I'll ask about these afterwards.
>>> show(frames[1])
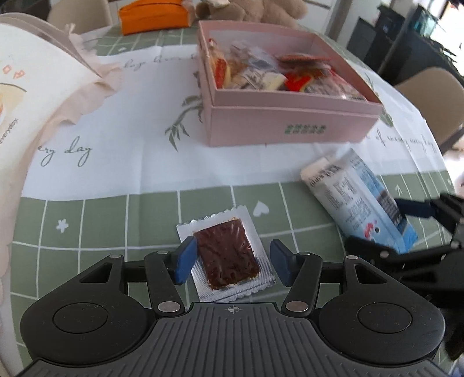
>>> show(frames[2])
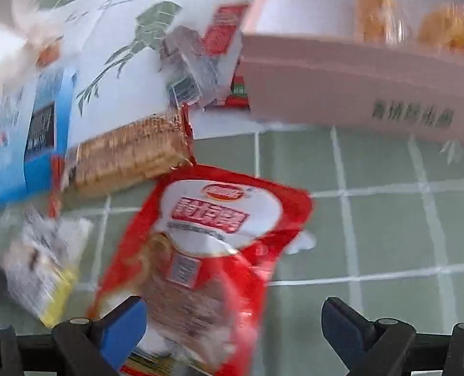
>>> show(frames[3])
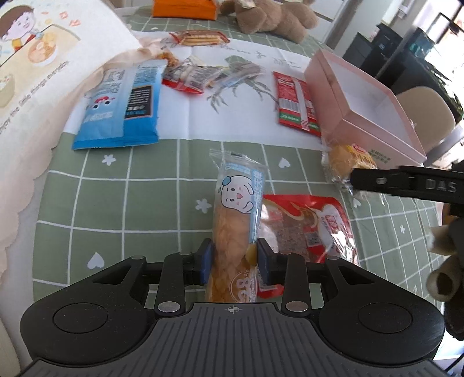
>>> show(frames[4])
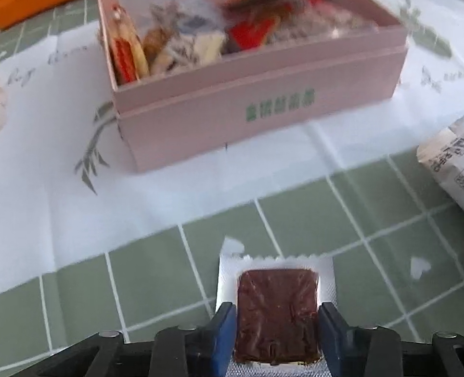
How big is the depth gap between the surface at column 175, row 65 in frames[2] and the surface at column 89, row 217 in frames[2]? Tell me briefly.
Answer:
Looks like 5.4 cm.
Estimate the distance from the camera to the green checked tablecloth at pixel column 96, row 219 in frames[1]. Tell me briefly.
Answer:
It's 16.6 cm away.
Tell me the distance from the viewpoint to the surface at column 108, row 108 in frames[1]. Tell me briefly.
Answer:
About 23.1 cm from the camera.
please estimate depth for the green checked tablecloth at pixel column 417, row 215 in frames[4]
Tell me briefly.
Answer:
Roughly 19.6 cm from the viewpoint.
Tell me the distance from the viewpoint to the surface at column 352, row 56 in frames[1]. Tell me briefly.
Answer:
41.5 cm or so.
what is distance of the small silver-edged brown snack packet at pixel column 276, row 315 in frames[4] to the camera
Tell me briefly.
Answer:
Roughly 13.8 cm from the viewpoint.
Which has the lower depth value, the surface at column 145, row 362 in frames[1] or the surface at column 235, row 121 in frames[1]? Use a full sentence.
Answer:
The nearer one is the surface at column 145, row 362 in frames[1].
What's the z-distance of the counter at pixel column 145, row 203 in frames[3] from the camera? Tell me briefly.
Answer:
18.1 cm.
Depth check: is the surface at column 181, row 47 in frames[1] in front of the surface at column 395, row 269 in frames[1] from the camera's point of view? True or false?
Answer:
false
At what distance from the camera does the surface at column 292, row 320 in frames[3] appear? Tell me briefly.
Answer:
Around 5.4 cm.
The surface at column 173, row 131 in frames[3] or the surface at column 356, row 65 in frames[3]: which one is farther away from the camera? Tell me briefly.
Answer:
The surface at column 356, row 65 in frames[3] is deeper.
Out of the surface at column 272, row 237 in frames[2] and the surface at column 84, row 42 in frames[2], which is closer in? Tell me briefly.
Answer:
the surface at column 272, row 237 in frames[2]
